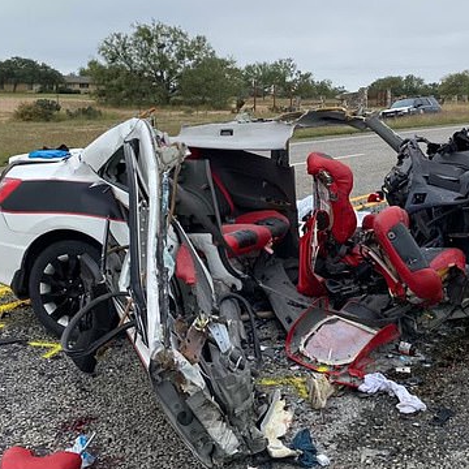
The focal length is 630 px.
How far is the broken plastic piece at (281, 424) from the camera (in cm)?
293.2
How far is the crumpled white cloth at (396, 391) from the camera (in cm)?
340.6
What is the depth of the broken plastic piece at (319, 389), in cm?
331.2
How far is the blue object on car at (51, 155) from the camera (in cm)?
468.0
